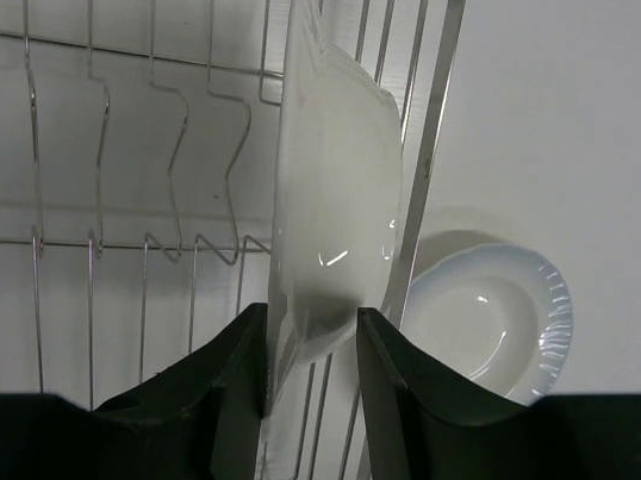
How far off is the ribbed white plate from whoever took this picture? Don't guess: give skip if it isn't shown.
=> 397 mm from the camera.
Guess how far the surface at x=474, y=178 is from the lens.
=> Somewhere near 354 mm.
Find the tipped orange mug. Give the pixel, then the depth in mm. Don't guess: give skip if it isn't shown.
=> skip
